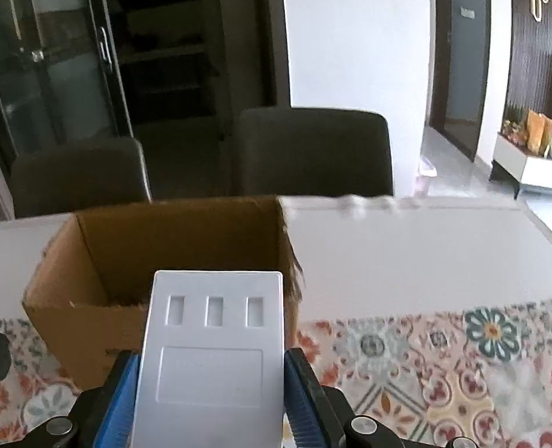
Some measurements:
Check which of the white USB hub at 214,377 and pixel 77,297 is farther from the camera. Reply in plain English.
Of the white USB hub at 214,377 and pixel 77,297, the one farther from the camera is pixel 77,297.
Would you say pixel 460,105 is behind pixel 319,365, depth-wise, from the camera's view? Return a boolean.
True
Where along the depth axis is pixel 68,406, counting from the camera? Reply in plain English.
The distance from the camera to pixel 68,406 is 0.310m.
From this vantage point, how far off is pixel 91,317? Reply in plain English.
The camera sees pixel 91,317 at a depth of 0.247m.
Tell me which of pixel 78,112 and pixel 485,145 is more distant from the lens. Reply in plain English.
Of pixel 78,112 and pixel 485,145, the more distant from the viewpoint is pixel 485,145.
